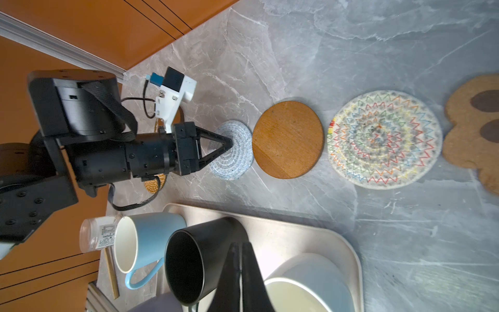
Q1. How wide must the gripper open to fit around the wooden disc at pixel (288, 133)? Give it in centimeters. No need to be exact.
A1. Just about 11 cm.

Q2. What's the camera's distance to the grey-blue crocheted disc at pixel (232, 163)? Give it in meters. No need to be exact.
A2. About 0.31 m.

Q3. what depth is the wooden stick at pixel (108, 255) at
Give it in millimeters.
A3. Approximately 532 mm.

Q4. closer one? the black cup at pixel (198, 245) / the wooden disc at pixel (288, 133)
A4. That would be the black cup.

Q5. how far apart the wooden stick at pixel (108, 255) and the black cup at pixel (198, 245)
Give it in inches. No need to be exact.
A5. Just about 20 in.

